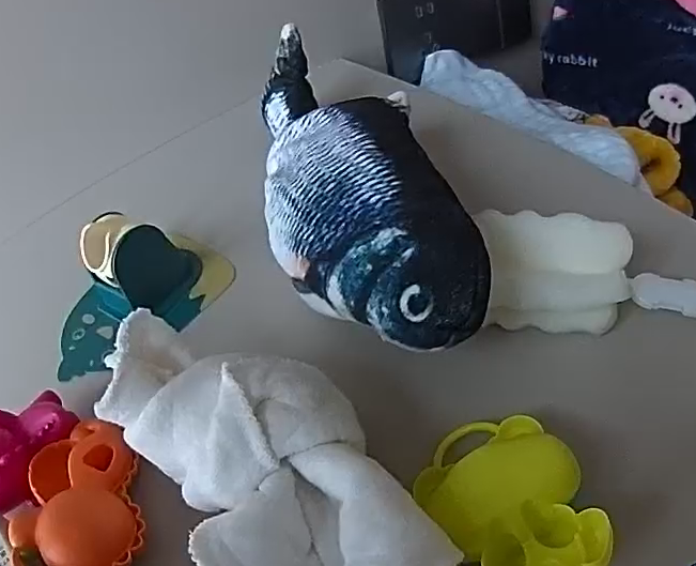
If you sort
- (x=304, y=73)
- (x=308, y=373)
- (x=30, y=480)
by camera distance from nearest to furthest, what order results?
(x=308, y=373), (x=30, y=480), (x=304, y=73)

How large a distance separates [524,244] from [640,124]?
0.954 feet

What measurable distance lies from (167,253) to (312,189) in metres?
0.093

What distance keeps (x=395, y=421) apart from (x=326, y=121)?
0.152 metres

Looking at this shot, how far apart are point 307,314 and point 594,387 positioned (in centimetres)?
13.4

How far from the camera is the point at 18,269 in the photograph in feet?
1.281

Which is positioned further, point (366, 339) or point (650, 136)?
point (650, 136)

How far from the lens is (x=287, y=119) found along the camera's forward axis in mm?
362

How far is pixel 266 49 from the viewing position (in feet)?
1.577

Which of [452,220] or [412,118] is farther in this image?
[412,118]

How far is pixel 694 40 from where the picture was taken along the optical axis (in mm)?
468

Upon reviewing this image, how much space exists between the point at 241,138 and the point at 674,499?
0.355 m

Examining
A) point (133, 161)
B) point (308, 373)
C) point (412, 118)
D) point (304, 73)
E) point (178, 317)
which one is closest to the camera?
point (308, 373)

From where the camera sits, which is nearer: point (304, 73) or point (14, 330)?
point (14, 330)

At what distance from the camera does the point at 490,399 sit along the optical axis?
251 millimetres

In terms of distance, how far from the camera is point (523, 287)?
0.849 ft

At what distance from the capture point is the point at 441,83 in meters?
0.548

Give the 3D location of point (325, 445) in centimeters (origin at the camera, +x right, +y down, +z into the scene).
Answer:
(-0.7, 4.8, 19.0)

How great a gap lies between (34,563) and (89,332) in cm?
14.5

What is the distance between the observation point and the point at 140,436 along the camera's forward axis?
205 mm

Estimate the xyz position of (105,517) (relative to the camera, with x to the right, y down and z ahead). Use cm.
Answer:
(-9.0, 8.2, 21.8)

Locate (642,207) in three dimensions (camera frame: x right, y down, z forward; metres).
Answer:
(0.152, -0.044, 0.319)

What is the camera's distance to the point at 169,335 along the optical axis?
0.231 metres
